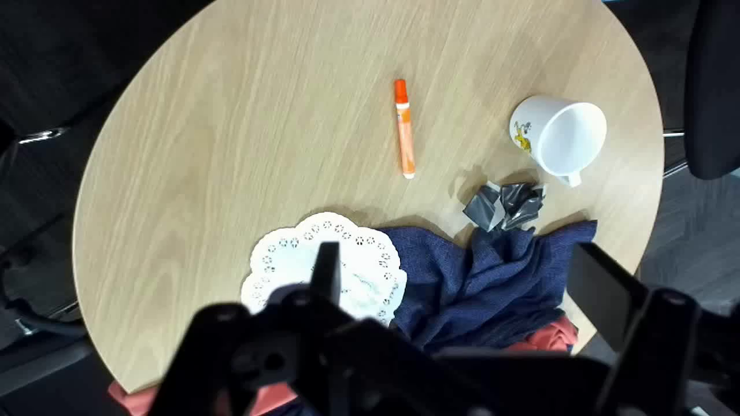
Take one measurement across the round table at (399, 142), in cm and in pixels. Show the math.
Actual size ≈ 79.4 cm
Opposite edges: (74, 220), (650, 82)
Size in pixels = sqrt((650 - 74)^2 + (220 - 82)^2) = 592 px
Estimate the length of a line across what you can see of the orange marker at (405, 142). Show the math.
Actual size ≈ 12.9 cm
Opposite edges: (400, 79), (409, 178)
Size in pixels = sqrt((409 - 400)^2 + (178 - 79)^2) = 99 px
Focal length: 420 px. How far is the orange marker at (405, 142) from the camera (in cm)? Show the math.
Distance from the camera = focal length * actual size / size in pixels = 420 * 12.9 / 99 = 54.7 cm
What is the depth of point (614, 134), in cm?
65.0
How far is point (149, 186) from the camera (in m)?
0.505
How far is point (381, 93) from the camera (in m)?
0.526
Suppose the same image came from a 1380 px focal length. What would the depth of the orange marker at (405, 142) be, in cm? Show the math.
Distance from the camera = focal length * actual size / size in pixels = 1380 * 12.9 / 99 = 179.8 cm
